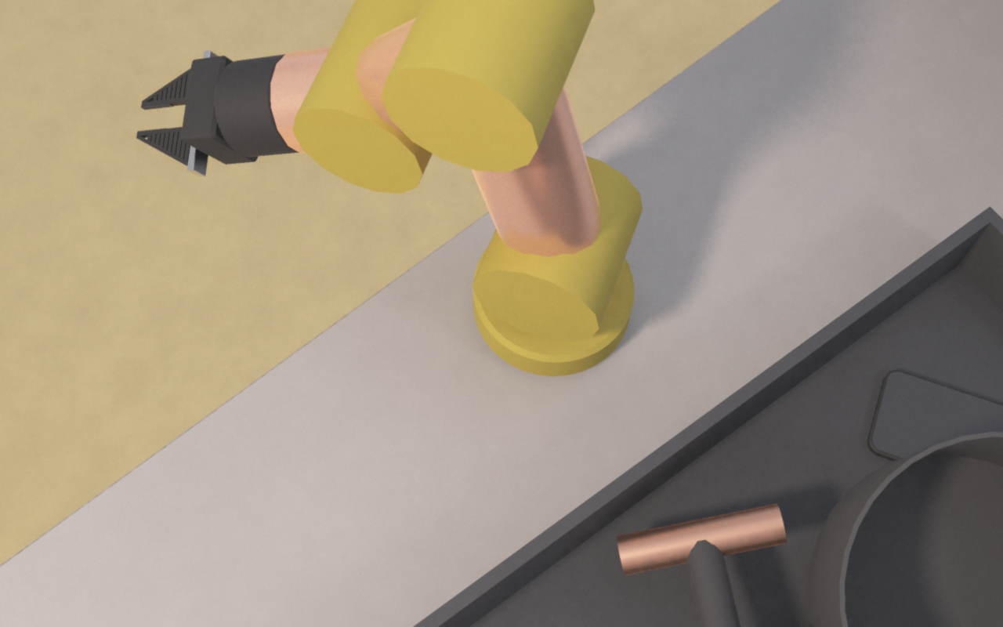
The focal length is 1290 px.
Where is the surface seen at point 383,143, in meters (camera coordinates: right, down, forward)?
(-0.076, -0.111, 0.835)

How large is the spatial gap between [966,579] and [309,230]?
48.57 inches

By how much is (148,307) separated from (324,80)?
1.088 metres

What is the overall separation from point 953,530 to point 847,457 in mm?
103

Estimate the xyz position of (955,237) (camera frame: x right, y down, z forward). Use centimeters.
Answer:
(33.4, -5.6, 94.8)

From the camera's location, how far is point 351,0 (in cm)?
208.1

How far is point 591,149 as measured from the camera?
106.3cm

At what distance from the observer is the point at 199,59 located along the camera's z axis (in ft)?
3.032

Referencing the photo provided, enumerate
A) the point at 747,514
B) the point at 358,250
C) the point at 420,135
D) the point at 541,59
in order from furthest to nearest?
the point at 358,250 → the point at 747,514 → the point at 420,135 → the point at 541,59

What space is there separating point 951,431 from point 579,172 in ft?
1.184

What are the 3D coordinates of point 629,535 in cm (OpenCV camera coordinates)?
(8.7, 15.0, 87.0)

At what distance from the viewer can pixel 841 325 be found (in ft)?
3.006

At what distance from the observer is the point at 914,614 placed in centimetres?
86.1

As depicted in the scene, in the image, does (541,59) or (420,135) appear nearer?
(541,59)

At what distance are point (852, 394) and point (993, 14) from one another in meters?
0.396

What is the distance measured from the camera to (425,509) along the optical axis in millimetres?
932

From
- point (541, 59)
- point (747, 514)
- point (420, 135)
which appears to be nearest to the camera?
point (541, 59)

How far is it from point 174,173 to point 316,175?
214 mm

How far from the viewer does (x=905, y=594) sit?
33.99 inches

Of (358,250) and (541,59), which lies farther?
(358,250)

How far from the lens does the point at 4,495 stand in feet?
5.658

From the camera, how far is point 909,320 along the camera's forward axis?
998 millimetres
